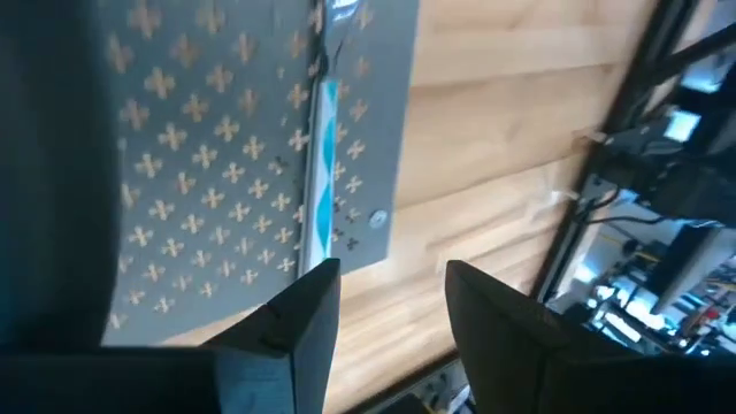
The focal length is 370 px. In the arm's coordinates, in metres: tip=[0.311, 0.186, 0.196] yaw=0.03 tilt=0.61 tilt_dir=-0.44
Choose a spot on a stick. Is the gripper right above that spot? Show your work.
Stick: pixel (322, 173)
Going straight down, the gripper lands at: (323, 192)
Error right in the image ≈ 0.001 m
Error up in the image ≈ 0.008 m
Image right, in the arm's axes = (cos(yaw), sin(yaw)) = (cos(0.03), sin(0.03)) = (1.000, 0.030)
Image up, in the arm's axes = (-sin(yaw), cos(yaw)) = (-0.030, 1.000)
Move = error right × image right + error up × image up = 0.001 × (1.000, 0.030) + 0.008 × (-0.030, 1.000) = (0.001, 0.008) m
New position = tip + move = (0.311, 0.186) + (0.001, 0.008) = (0.312, 0.194) m
Distance to move = √(0.001² + 0.008²) = 0.008 m
Lined up (within 0.02 m)? 0.008 < 0.02, so yes
